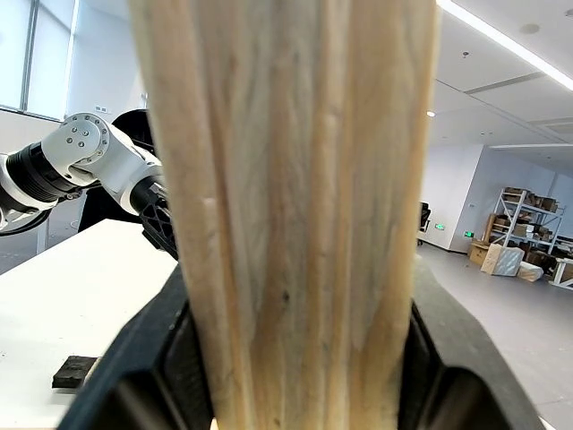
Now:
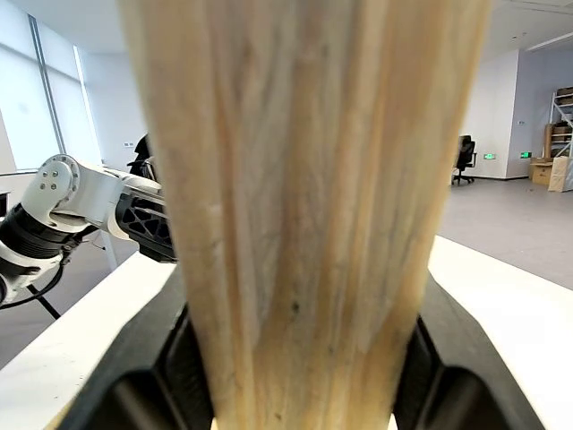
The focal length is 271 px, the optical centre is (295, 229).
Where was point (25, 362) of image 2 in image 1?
out of view
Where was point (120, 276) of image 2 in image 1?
[60, 254]
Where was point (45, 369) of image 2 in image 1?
out of view
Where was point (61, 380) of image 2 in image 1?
out of view
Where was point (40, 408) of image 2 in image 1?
out of view
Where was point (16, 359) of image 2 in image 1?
out of view
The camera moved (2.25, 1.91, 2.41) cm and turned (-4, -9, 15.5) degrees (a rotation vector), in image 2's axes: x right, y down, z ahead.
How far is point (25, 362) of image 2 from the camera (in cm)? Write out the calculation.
In image 1: out of view, so can't triangulate
Estimated depth: about 31.2 cm
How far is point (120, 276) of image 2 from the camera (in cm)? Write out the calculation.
In image 1: (60, 254)
Lens distortion: small
Without the rotation = (60, 254) rotated by (4, 9, -15.5) degrees = (138, 283)
Shift in x = 138 - 120 = 18 px
Pixels from centre = 138 - 295 = -157 px
Depth = (focal length * move right - pixels from centre * move ahead) / shift = (271 * 2.25 - (-157) * 2.41) / 18 = (609.75 - (-378.37)) / 18 = 988.12 / 18 = 54.9 cm
